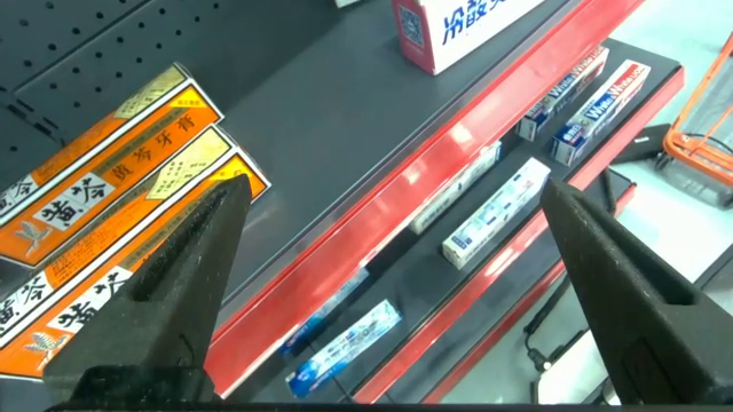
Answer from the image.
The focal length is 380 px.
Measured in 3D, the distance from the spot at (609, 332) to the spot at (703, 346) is 2.4 cm.
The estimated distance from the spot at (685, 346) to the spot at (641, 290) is 1.4 cm.
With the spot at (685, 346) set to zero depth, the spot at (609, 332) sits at 2.3 cm.
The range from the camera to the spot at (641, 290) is 8.1 cm.
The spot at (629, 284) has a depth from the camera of 8.4 cm.
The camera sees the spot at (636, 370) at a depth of 8.2 cm.
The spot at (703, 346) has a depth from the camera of 6.9 cm.
